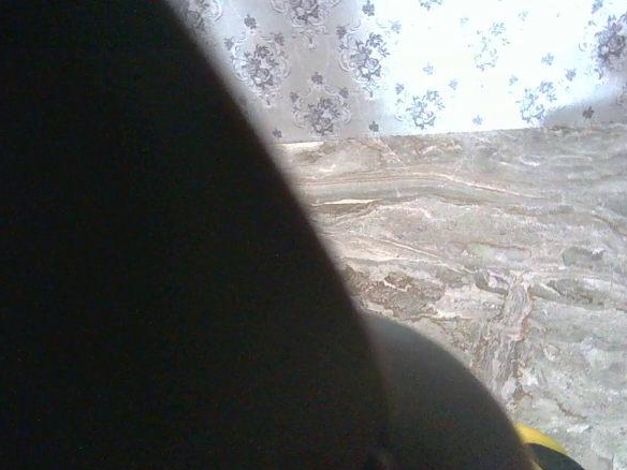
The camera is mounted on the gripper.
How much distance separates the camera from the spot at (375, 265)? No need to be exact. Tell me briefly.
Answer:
About 0.37 m from the camera.
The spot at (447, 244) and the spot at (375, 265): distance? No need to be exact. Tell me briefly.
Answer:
roughly 0.07 m
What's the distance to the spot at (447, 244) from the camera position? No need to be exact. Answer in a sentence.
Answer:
The depth is 0.38 m.
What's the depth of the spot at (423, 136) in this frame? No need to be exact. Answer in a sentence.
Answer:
It's roughly 0.49 m from the lens.
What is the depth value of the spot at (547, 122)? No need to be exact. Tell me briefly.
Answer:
Depth: 0.46 m.
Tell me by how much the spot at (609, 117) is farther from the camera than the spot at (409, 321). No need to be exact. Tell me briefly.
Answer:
by 0.12 m
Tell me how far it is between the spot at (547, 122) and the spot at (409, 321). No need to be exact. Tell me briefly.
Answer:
0.30 m or so.
